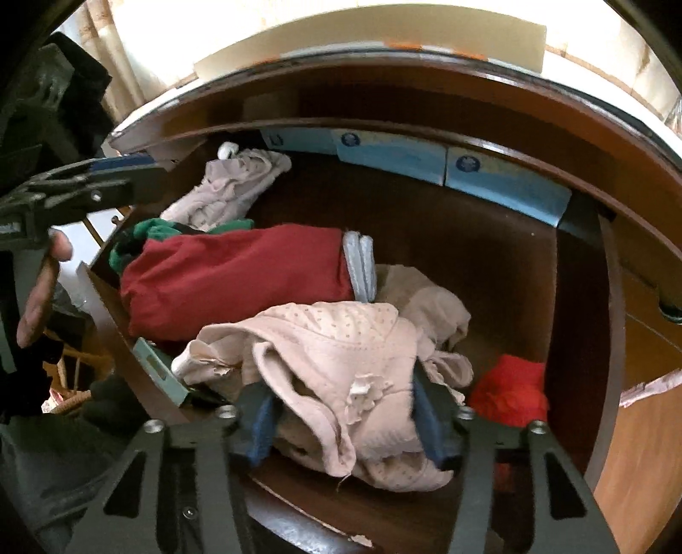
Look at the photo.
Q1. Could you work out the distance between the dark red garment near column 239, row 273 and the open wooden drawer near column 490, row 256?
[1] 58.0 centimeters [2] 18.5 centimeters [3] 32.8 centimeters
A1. [2]

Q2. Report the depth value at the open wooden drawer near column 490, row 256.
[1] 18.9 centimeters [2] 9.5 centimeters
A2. [1]

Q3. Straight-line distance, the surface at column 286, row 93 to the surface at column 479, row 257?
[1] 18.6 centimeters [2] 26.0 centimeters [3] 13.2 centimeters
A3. [1]

